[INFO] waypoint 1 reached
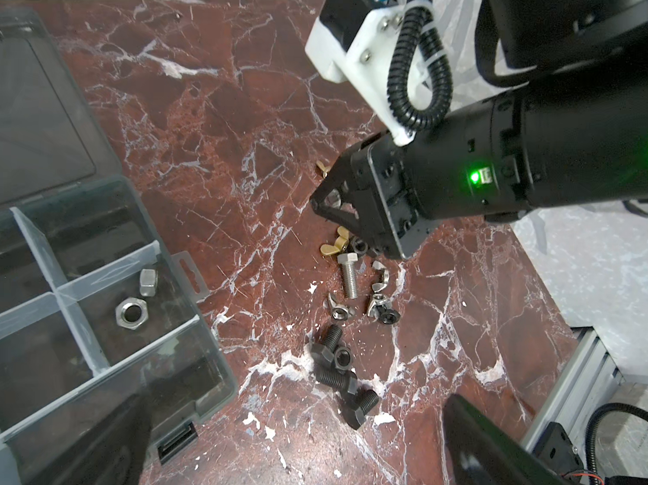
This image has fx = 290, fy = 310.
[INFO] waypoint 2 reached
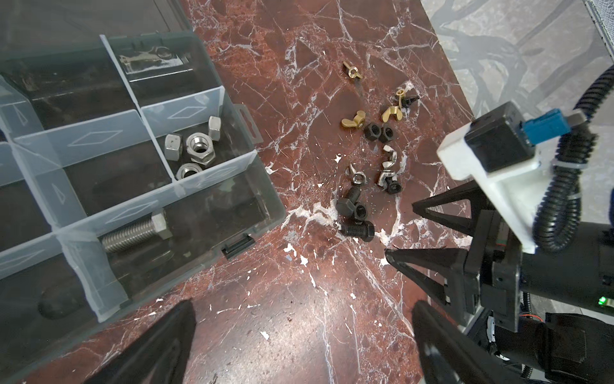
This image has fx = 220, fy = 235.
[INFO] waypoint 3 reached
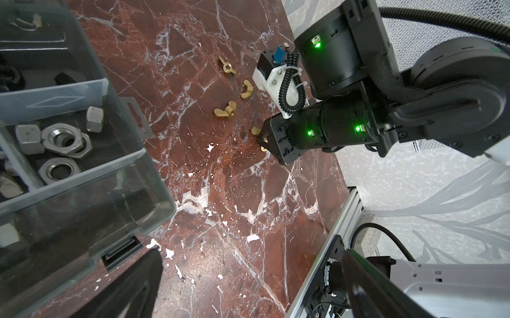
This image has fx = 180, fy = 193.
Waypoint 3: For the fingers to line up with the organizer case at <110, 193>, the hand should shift 151mm to the left.
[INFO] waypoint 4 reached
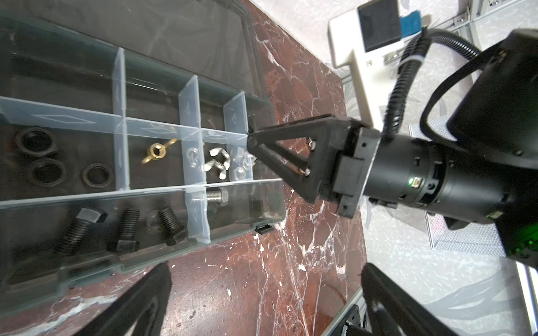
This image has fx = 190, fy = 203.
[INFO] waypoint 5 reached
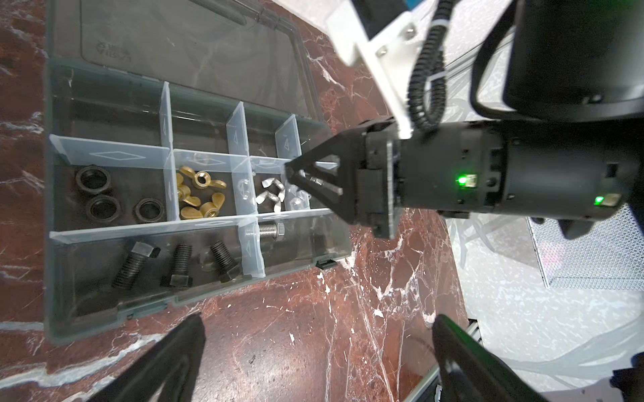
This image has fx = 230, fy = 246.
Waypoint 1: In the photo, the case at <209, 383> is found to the left of the gripper.
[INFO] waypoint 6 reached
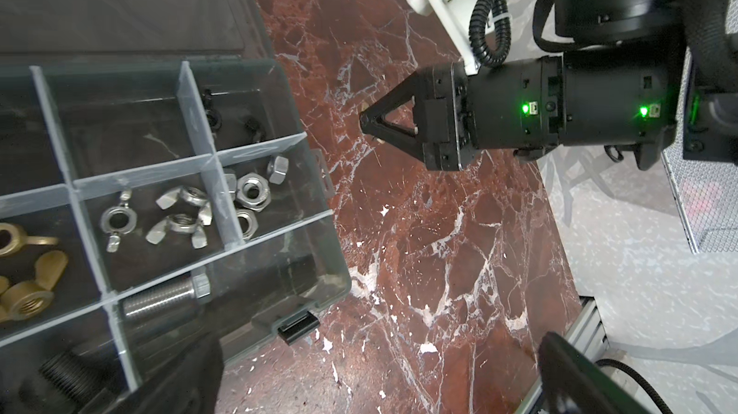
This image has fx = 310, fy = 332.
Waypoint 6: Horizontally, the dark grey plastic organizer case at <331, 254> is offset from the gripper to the left.
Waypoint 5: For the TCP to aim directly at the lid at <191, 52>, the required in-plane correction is 164mm to the left and 117mm up.
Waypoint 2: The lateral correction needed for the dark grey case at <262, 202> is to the left.
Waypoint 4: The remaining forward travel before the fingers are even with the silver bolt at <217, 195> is 162mm.
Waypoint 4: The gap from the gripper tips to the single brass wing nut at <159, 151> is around 207mm.
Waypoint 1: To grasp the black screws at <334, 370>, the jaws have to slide right.
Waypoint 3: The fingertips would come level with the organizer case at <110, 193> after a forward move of 95mm.
